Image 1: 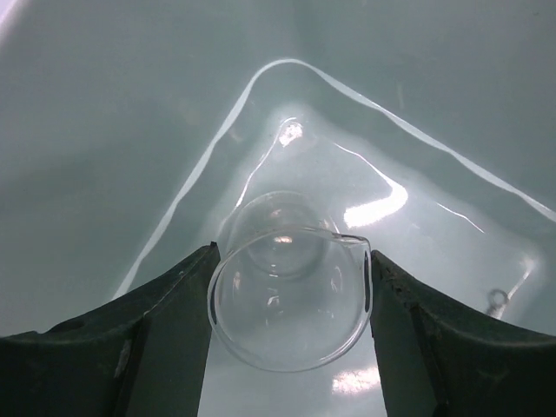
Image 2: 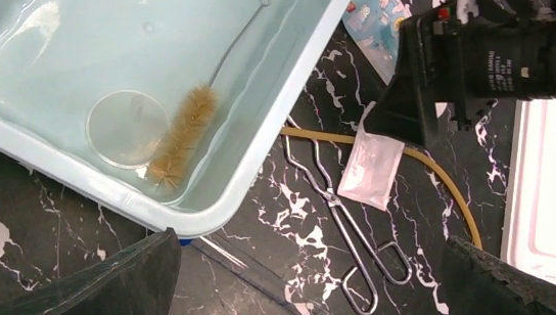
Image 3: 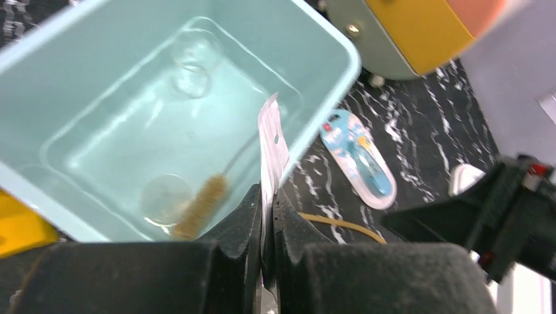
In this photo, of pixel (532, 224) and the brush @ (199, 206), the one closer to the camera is pixel (532, 224).
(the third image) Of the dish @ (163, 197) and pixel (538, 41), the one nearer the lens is the dish @ (163, 197).
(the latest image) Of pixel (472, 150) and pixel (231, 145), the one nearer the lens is pixel (231, 145).
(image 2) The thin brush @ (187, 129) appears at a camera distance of 361 millimeters.
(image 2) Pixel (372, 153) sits 433 millimeters from the camera.
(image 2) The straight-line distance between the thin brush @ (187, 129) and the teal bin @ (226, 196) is 138 millimeters.
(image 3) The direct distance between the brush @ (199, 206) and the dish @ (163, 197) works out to 43 millimeters.
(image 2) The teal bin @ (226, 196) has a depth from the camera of 237 millimeters.
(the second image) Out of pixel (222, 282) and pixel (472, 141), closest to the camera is pixel (222, 282).
